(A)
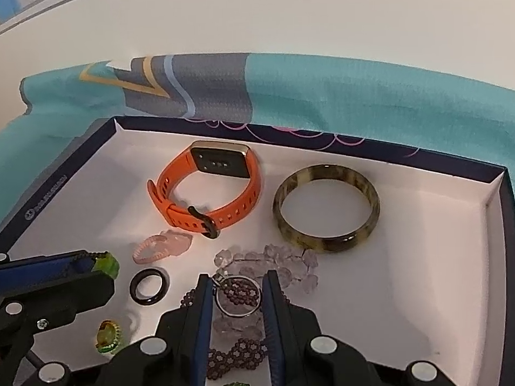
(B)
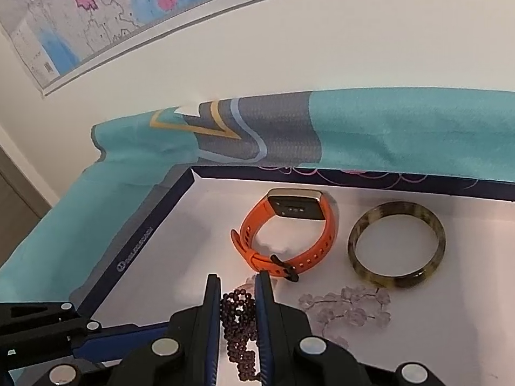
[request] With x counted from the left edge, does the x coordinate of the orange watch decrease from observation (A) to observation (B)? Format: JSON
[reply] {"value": "no"}
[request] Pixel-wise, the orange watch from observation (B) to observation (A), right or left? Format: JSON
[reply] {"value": "left"}
